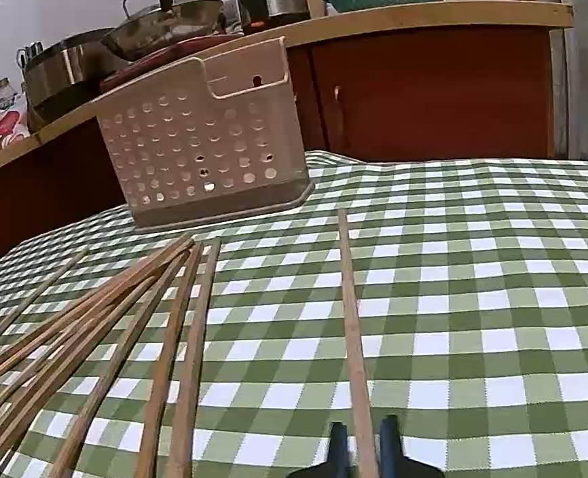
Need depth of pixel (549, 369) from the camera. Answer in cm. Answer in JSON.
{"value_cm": 13.1}
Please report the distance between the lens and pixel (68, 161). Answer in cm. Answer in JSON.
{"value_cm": 92.2}
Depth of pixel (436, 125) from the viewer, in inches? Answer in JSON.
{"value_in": 24.7}
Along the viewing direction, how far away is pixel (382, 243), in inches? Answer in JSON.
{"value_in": 10.1}
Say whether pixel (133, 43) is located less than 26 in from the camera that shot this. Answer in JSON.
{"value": false}
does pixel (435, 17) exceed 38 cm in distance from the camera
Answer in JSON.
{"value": true}
